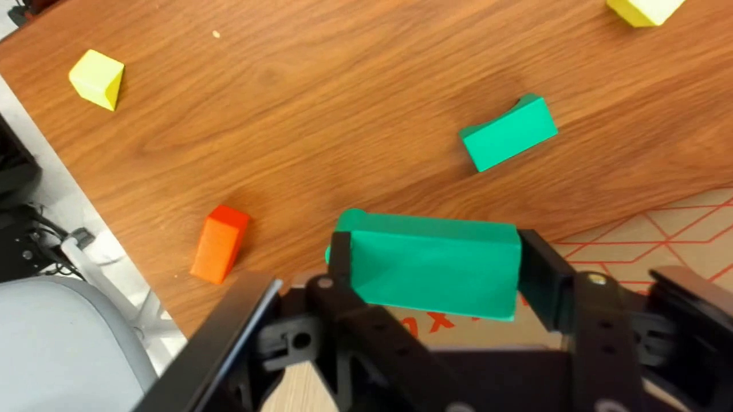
Operator: What depth would a depth sensor at the camera report for the table at pixel (287, 121) in m?
Robot: 0.355
Operator: In this photo, does the rectangular green block at pixel (436, 275) lie less than 0.2 m from the point the shot was taken from? Yes or no?
Robot: yes
Operator: Checking: how far is the rectangular green block at pixel (436, 275) from the point at (520, 48) in m?
Robot: 0.236
Operator: The green arch block at pixel (511, 134) — depth in m?
Robot: 0.319
Operator: Which of these two is further from the camera: the point at (457, 246), the point at (678, 173)?
Robot: point at (678, 173)
